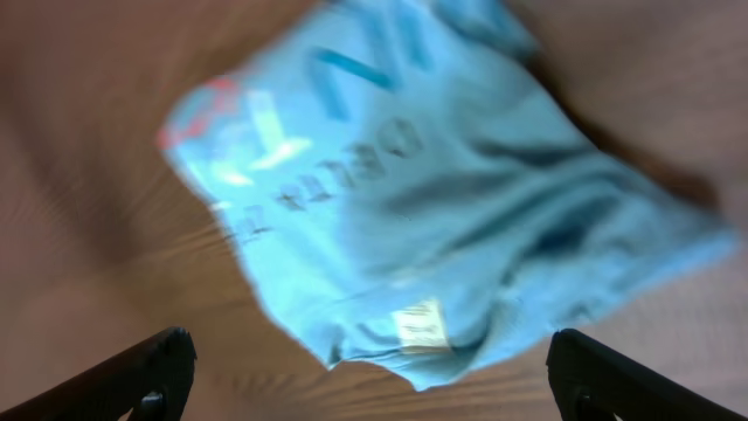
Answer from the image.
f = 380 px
Query: Can the hand, opened 56 mm, get around the small white tag? (yes/no)
Result: Yes.
